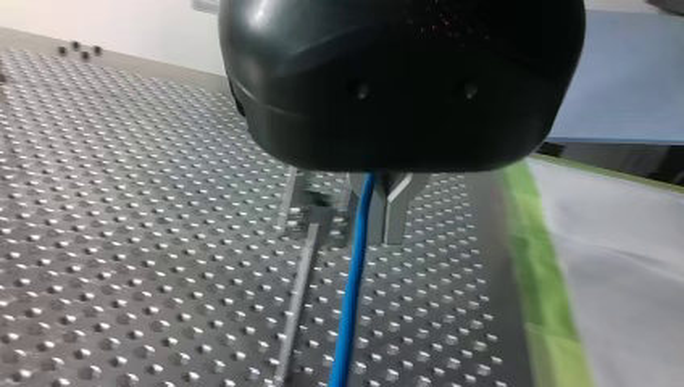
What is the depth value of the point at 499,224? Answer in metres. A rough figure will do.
0.47
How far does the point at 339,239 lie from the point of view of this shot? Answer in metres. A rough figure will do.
0.22
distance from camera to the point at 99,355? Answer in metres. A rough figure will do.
0.27
